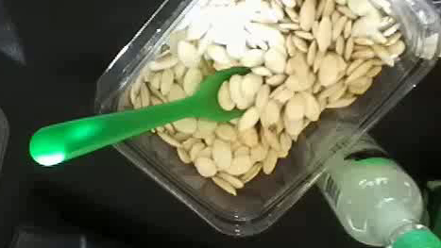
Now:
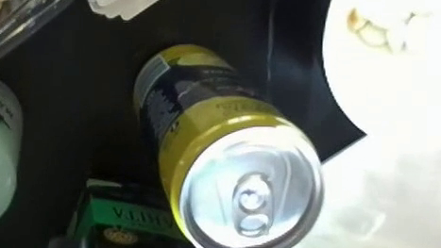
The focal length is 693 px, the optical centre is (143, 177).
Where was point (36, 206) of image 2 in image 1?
hidden
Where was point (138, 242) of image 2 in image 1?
out of view
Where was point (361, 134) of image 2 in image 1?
out of view
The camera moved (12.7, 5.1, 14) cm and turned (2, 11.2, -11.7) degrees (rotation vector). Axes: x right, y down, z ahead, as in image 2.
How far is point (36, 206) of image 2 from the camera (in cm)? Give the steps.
In image 1: hidden, so can't triangulate
Depth by eye: about 39.8 cm
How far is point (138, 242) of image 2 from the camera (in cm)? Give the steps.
In image 1: out of view, so can't triangulate
Depth by eye: about 31.8 cm
